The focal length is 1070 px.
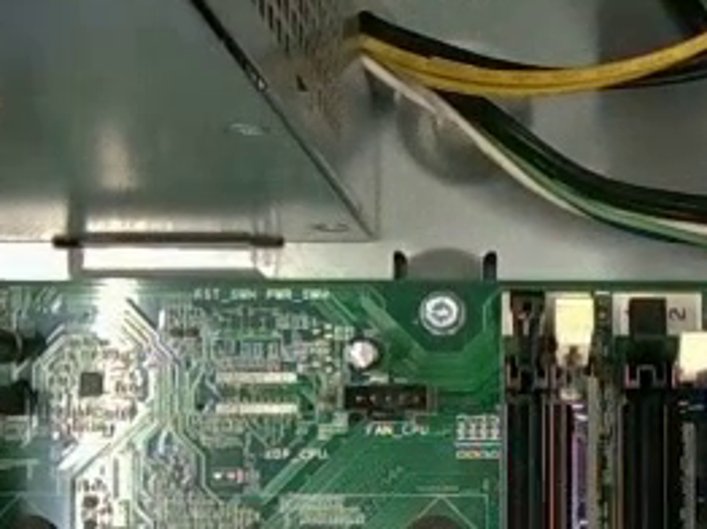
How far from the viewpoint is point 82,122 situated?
0.456 ft

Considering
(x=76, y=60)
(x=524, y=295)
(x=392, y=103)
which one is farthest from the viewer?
(x=392, y=103)

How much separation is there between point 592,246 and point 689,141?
2.9 centimetres

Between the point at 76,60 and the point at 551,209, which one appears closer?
the point at 76,60

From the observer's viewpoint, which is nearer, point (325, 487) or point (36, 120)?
point (36, 120)

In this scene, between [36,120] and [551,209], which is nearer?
[36,120]

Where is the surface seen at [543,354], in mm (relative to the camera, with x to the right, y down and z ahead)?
(34, 16, 190)

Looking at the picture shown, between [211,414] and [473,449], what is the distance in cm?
4.9

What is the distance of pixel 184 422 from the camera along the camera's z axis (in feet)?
0.67

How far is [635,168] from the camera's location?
0.21 m

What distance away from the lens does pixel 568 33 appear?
0.705 ft

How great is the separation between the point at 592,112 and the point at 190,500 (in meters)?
0.11

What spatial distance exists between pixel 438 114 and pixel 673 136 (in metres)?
0.05

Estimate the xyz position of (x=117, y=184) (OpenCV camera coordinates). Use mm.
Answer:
(-35, -11, 172)

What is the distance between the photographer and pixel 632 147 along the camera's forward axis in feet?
0.69

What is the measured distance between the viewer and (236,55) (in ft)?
0.37

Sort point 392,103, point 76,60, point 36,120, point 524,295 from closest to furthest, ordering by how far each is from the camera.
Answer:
point 76,60 → point 36,120 → point 524,295 → point 392,103

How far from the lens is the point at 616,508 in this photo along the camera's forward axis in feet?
0.59

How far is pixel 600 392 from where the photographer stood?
7.27 inches

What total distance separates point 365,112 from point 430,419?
5.6cm

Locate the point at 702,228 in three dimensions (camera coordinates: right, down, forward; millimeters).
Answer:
(63, -7, 191)

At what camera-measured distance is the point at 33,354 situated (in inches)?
8.25

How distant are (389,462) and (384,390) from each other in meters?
0.01
